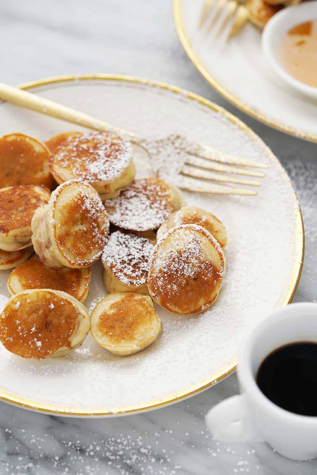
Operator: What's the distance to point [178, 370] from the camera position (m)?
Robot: 0.352 meters
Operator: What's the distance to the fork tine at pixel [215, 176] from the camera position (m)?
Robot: 0.432 meters
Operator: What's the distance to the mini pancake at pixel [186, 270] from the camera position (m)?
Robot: 0.369 meters
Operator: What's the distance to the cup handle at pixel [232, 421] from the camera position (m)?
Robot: 0.321 meters
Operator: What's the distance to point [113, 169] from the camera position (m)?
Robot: 0.402 meters
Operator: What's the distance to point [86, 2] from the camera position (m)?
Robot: 0.571 meters
